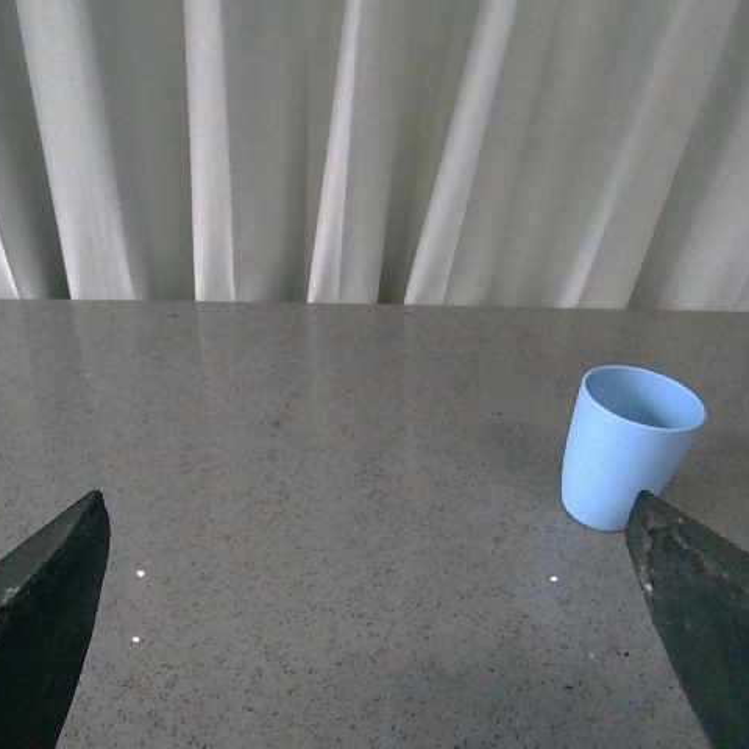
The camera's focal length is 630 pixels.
- TCP lateral offset to the blue cup: right: 188 mm
- jaw tips to the blue cup forward along the approach axis: 247 mm
